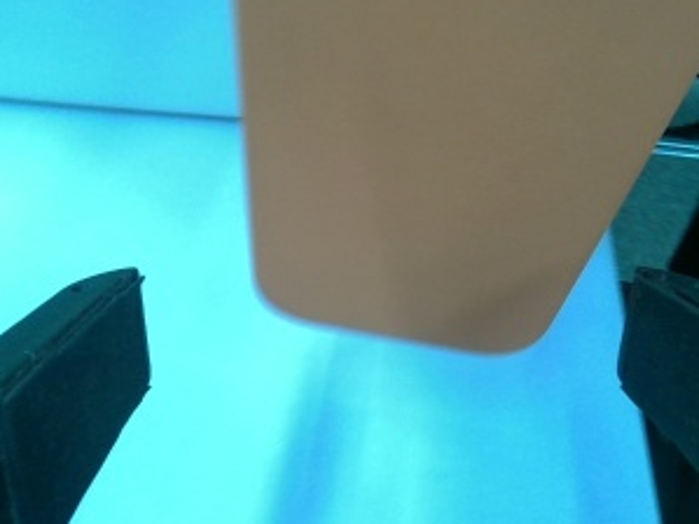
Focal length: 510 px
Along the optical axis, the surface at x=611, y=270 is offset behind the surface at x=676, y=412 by 0.14 m.
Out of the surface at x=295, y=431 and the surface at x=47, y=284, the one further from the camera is the surface at x=47, y=284.
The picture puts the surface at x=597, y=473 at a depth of 0.17 m.
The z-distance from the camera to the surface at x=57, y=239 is 0.23 m.
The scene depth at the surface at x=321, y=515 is 0.17 m.
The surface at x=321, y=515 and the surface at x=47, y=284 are 0.15 m apart.
